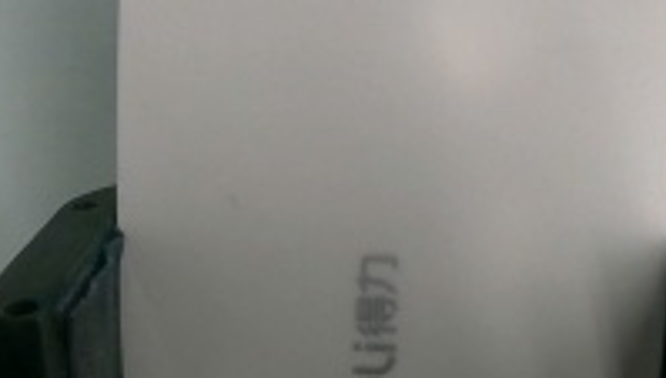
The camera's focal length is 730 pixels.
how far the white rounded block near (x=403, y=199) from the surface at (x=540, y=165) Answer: 1.6 cm
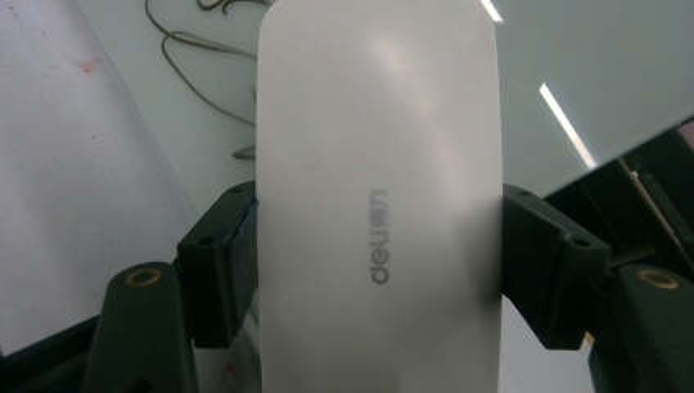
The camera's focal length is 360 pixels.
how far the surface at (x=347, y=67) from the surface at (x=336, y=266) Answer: 4.8 cm
